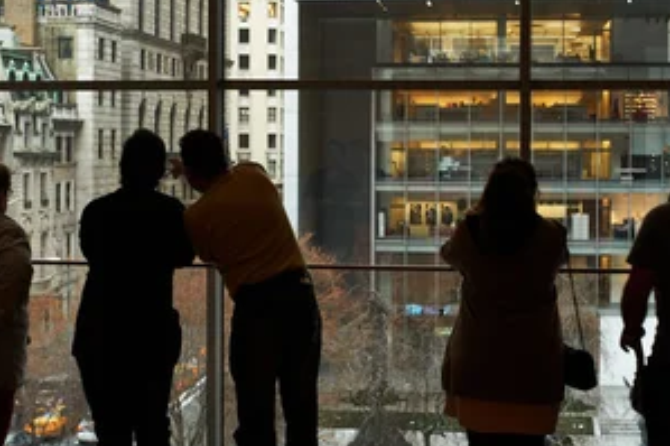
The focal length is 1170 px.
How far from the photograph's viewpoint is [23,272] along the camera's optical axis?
130 inches

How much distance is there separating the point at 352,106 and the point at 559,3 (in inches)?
36.0

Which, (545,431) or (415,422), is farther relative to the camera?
(415,422)

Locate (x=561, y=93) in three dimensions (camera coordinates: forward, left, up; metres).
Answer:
(4.52, -0.88, 0.50)

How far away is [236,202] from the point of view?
11.7ft

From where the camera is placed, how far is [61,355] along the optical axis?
517 cm

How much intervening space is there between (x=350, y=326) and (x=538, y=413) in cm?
159

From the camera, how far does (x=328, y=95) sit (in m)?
4.74

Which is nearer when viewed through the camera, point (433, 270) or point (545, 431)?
point (545, 431)

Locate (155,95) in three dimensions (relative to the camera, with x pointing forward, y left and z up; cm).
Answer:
(477, 73, 52)

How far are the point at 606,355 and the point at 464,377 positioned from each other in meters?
1.48

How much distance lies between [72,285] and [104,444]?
56.8 inches

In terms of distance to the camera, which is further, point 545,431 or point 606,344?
point 606,344

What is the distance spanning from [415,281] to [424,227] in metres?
0.22

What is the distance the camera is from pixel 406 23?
472cm

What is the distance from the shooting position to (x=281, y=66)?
473 centimetres

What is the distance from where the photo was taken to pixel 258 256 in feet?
11.7

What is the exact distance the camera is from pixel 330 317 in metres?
4.89

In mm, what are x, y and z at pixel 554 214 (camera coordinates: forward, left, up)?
(4592, -859, 36)

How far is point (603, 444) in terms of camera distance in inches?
192

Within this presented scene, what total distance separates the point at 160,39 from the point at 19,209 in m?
0.95
